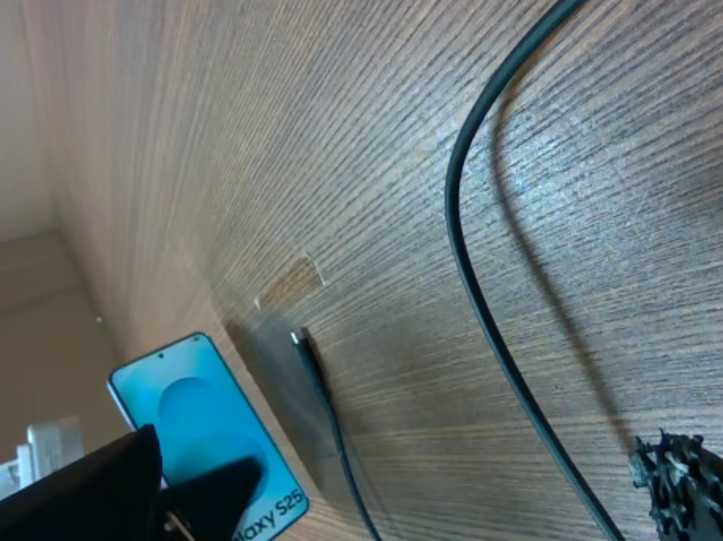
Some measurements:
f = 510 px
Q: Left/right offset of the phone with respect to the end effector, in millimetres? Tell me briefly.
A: Something like 150 mm to the left.
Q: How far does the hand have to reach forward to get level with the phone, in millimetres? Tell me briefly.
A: 193 mm more.
